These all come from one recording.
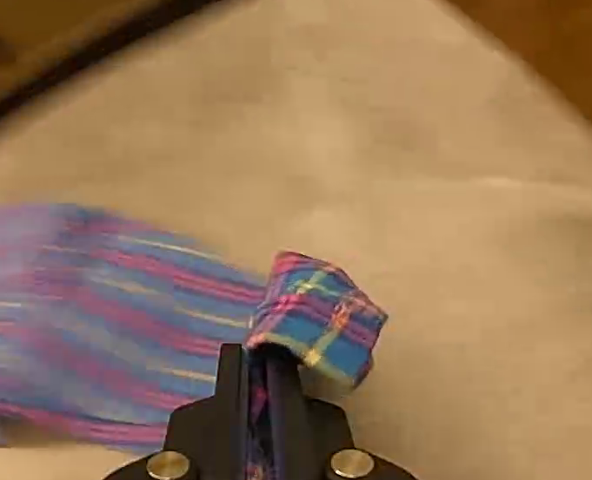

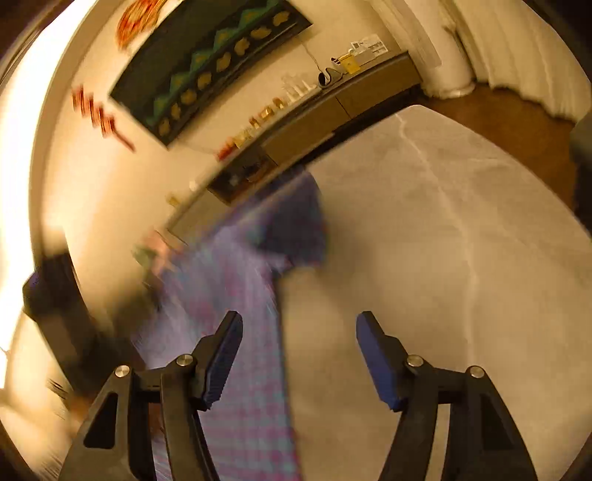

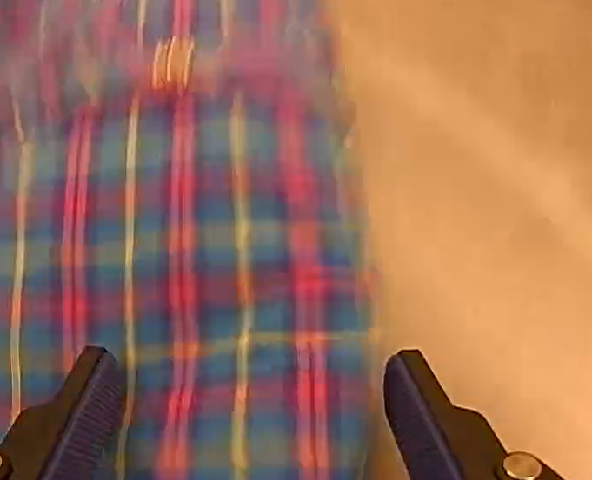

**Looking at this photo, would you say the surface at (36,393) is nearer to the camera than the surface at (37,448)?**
no

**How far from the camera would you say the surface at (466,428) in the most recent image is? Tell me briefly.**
3.4 inches or so.

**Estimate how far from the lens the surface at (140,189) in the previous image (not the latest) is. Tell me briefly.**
Roughly 73.0 inches.

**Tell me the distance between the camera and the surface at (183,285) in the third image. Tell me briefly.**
Roughly 5.4 inches.

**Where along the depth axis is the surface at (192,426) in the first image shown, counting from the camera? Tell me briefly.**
Depth: 3.7 inches.

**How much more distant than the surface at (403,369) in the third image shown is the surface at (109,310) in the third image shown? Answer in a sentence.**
The surface at (109,310) in the third image shown is 1.2 inches farther back.

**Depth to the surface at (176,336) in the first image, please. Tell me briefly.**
Roughly 8.2 inches from the viewpoint.

